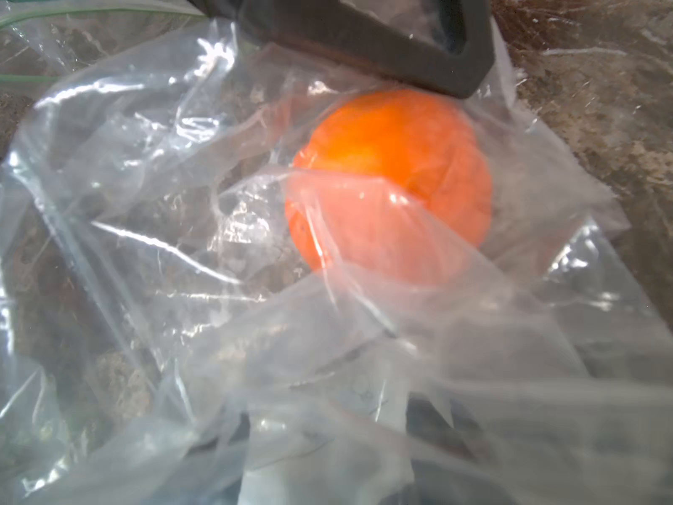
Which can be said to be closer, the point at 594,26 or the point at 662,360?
the point at 662,360

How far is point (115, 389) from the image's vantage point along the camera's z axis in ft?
0.478

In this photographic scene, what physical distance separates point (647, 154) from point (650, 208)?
2.9cm

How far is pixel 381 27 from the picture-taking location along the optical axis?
72 millimetres

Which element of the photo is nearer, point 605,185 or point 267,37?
point 267,37

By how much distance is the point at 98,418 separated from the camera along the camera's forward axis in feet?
0.465

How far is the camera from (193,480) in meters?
0.061

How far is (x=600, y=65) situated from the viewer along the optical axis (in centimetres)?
16.5

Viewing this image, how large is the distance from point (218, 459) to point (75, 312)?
0.495 ft

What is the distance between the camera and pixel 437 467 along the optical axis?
73mm

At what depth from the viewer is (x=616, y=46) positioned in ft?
0.553

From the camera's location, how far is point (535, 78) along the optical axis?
0.554 feet

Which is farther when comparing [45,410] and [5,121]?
[5,121]

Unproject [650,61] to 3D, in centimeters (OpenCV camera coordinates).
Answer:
(17.4, -9.9, 16.2)

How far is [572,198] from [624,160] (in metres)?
0.033

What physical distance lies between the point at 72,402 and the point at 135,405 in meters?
0.036

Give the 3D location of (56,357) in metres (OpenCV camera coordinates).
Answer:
(-0.157, 0.055, 0.153)
